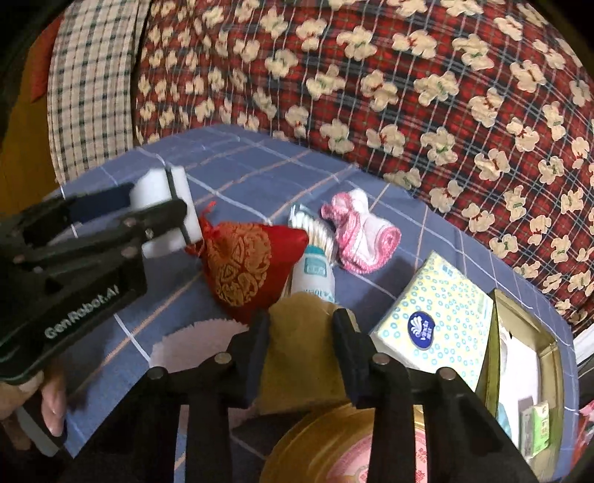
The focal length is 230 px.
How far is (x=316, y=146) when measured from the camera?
1.455 feet

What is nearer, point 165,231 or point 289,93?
point 165,231

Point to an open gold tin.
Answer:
(553,357)

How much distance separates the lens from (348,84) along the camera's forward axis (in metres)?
0.321

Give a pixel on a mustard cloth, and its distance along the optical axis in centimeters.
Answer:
[301, 353], 9.4 centimeters

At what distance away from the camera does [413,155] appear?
1.159 ft

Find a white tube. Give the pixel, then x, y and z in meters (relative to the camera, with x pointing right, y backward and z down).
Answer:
(314, 275), at (0.010, -0.160, 0.014)

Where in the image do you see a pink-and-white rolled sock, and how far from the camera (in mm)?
(356, 230), 210 mm

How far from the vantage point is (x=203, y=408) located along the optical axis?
5.0 cm

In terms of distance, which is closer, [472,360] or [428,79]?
[472,360]

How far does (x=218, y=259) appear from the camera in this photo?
0.515 ft

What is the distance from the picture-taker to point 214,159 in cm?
34.4

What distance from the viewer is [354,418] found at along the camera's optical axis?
8.9 centimetres

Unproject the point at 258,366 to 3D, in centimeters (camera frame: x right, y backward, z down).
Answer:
(-1.6, -8.1, 4.3)

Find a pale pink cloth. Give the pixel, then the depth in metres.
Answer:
(193, 346), 0.117 metres

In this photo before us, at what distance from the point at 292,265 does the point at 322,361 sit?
75 mm

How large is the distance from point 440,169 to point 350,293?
31.7cm

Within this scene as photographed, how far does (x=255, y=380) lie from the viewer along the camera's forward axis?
7.4 cm

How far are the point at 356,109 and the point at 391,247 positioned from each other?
29.1 centimetres

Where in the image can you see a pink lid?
[356,453]

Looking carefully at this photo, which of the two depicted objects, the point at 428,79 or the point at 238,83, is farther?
the point at 238,83

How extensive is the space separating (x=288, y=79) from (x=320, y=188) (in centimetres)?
26.2

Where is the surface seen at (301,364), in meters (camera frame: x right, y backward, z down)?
(0.001, -0.092, 0.047)
